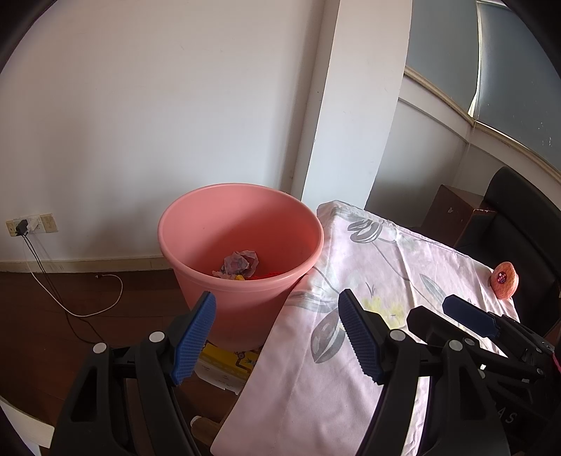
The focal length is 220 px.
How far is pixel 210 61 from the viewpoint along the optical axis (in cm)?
42.9

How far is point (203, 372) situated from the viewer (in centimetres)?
44.4

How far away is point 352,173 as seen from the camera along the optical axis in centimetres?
66.4

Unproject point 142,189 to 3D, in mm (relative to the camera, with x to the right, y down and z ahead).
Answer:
(-453, -162, 605)

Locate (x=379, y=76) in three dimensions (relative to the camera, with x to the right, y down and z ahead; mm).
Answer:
(300, -484, 463)

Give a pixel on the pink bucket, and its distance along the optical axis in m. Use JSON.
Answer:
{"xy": [242, 231], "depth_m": 0.413}

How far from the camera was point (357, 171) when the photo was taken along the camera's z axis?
26.15 inches

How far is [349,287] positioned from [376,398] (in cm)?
14.7

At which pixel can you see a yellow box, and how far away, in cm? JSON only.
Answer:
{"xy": [228, 361], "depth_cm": 34.5}

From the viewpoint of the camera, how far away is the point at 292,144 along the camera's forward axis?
0.67m

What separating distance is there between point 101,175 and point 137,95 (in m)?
0.29

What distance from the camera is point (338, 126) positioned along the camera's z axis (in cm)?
55.1

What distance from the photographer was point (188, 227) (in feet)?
1.08

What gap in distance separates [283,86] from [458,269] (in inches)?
26.08

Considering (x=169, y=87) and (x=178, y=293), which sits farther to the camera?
(x=178, y=293)

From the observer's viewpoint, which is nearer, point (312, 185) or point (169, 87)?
point (169, 87)

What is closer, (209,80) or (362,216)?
(362,216)

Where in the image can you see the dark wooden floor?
(70, 298)

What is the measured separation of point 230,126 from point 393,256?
55.5cm

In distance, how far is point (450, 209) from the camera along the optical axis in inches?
24.52

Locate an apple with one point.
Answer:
[505,280]

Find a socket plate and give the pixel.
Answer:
(31,224)
